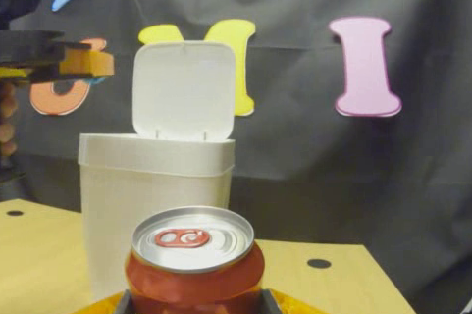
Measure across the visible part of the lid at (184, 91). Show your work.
Real size ≈ 19.0 cm
Endpoints: (132, 91), (234, 91)
Size in the image = 234 − 132 = 102 px
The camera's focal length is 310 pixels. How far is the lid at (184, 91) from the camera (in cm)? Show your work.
Distance from the camera = focal length × real size / size in the image = 310 × 19.0 / 102 = 57.7 cm
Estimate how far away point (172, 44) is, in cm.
53.7
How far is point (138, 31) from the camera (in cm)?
89.3
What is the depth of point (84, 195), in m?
0.414
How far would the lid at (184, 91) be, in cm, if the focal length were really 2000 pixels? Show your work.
Distance from the camera = focal length × real size / size in the image = 2000 × 19.0 / 102 = 372.5 cm
